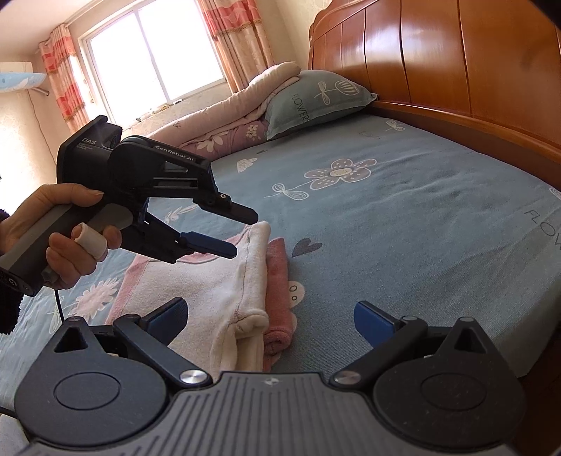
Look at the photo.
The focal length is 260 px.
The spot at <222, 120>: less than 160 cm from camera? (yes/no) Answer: yes
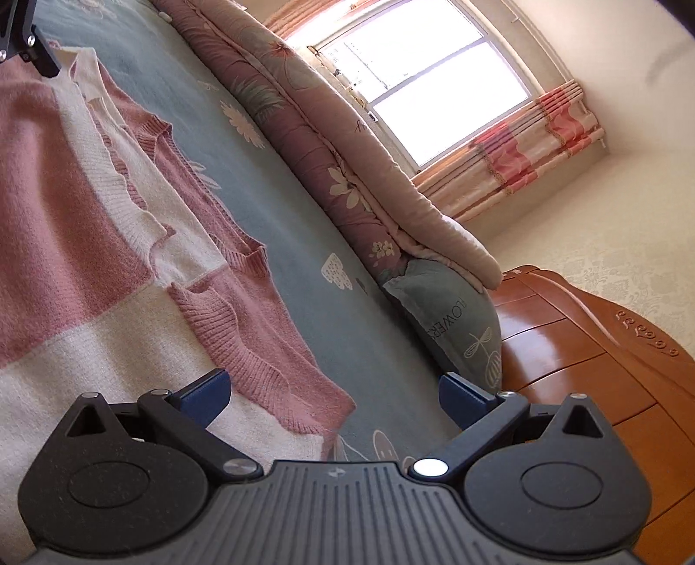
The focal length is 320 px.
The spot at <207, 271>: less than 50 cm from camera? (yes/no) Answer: yes
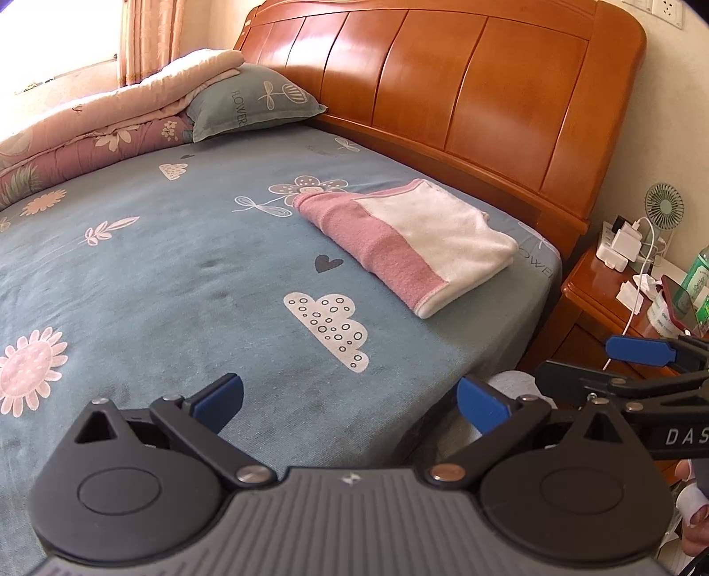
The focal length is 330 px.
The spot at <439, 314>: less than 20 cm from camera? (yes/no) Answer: no
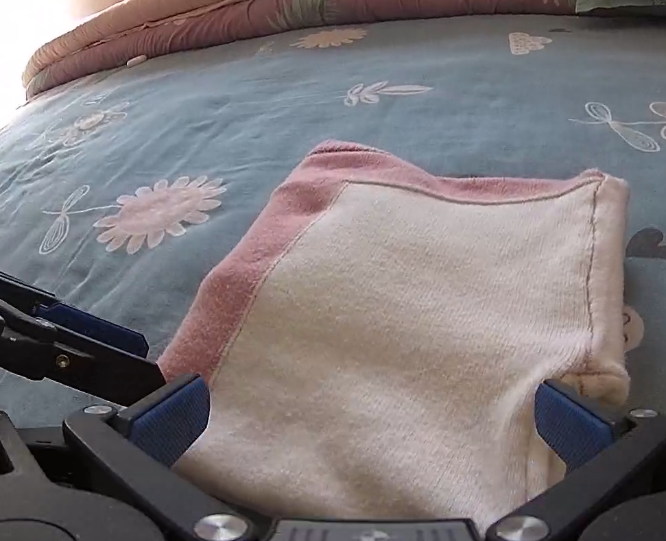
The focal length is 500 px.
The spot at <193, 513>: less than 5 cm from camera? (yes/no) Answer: no
